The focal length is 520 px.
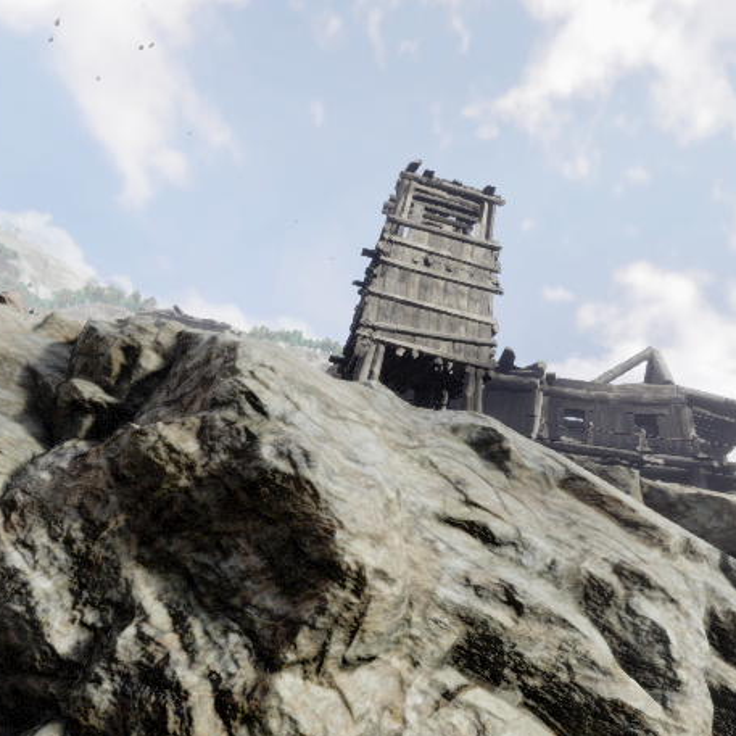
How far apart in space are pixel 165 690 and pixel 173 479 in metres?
1.32

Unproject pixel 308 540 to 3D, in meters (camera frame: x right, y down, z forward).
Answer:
(-0.38, 1.06, 3.13)

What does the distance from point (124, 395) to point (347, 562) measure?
10.9ft

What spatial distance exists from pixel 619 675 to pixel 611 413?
18.4 meters

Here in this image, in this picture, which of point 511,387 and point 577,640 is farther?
point 511,387

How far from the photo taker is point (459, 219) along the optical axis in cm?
1851

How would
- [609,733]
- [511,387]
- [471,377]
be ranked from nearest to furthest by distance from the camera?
[609,733], [471,377], [511,387]

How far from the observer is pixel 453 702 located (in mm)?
3611

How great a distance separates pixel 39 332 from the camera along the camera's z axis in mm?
6821

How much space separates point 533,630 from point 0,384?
19.6 ft

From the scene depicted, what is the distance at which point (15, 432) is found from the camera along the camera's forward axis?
16.3 ft

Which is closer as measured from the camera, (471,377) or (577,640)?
(577,640)

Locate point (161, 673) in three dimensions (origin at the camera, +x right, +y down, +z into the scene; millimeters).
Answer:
(-1216, 1802, 2893)

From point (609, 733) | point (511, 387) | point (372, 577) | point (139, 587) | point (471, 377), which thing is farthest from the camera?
point (511, 387)

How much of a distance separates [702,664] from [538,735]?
1.86m

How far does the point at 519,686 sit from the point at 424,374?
11.5 metres

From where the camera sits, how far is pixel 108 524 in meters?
3.64

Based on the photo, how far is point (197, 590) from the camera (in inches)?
130

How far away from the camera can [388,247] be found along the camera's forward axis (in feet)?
48.2

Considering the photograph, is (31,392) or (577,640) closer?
(577,640)

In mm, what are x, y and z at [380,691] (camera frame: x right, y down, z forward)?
(69, 2085, 3324)

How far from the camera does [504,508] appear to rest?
16.3 feet

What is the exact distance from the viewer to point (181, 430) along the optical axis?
12.4ft
